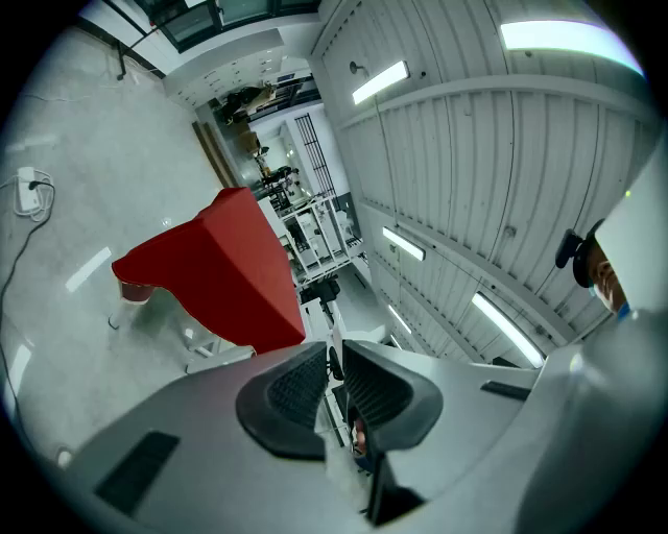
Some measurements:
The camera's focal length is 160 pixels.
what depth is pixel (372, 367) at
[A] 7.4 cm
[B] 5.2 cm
[A]
